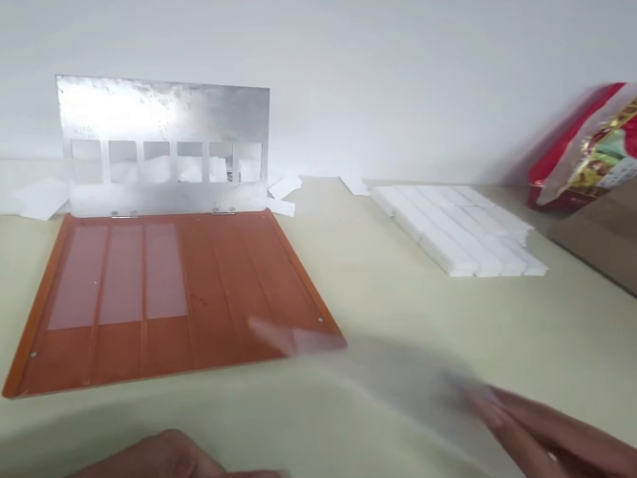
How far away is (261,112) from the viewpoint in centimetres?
41.0

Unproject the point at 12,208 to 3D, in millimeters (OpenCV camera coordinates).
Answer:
(-410, -48, 306)

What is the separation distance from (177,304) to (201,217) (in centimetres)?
17.8

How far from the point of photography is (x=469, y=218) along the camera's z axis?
0.628 metres

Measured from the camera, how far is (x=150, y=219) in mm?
387

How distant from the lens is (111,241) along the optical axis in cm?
33.8

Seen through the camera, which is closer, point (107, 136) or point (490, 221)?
point (107, 136)

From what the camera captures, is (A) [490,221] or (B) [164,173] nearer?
(B) [164,173]

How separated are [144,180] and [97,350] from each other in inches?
10.66

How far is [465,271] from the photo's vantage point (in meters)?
0.530

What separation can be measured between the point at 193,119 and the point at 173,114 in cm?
2.9

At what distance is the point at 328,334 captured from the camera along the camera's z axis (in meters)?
0.350

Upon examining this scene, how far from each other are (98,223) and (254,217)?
0.229 m

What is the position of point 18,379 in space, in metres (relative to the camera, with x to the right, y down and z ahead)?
(-0.240, 0.157, 0.207)

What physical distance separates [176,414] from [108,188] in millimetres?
334

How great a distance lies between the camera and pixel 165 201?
0.392 m

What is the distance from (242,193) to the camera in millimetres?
442

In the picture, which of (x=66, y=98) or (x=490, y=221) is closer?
(x=66, y=98)

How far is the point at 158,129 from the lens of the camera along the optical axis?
34.6cm

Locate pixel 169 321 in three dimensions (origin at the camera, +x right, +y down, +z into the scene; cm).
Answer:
(-15.0, 11.4, 29.5)

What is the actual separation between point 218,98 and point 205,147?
9.2cm
